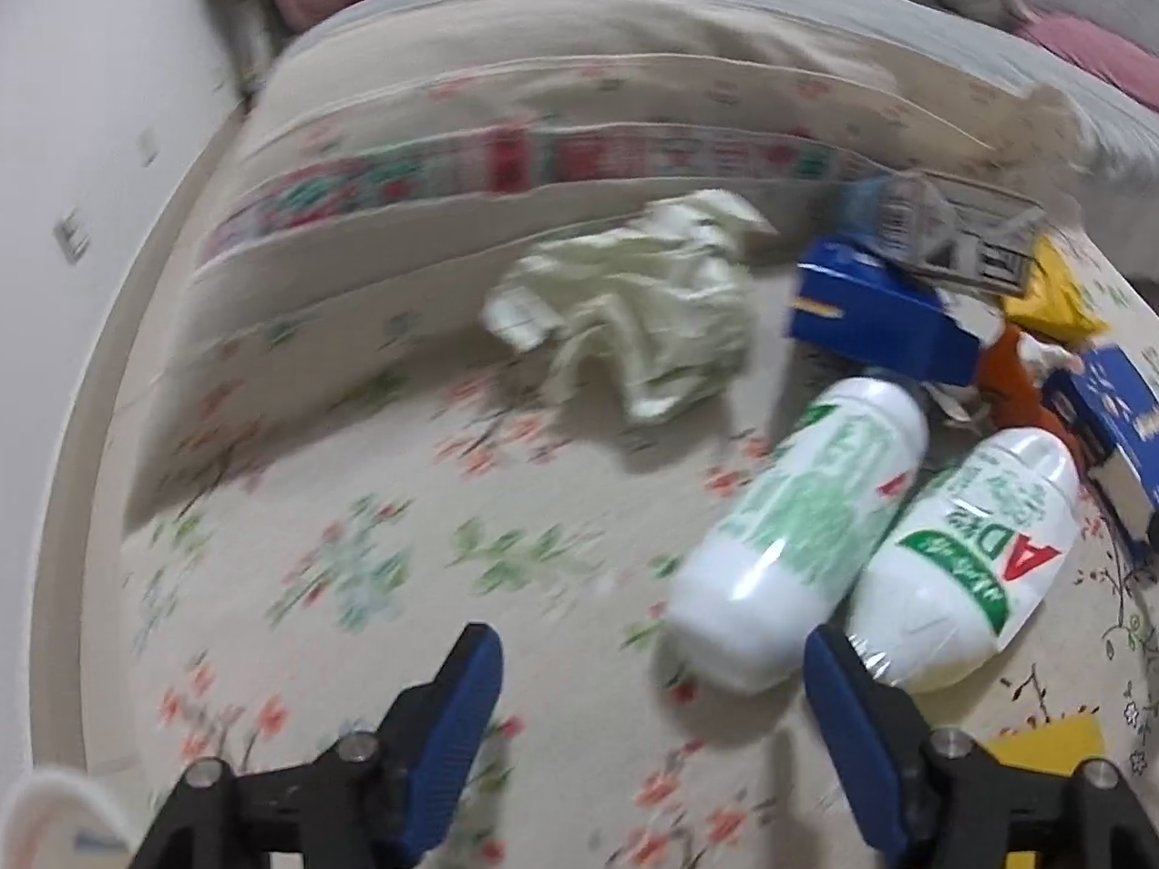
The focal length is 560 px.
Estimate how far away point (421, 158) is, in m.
0.144
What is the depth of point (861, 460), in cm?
14.3
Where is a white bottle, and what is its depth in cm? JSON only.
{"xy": [777, 565], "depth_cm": 12.6}
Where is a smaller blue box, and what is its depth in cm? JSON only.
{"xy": [854, 306], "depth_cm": 15.6}
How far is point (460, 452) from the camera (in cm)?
18.0
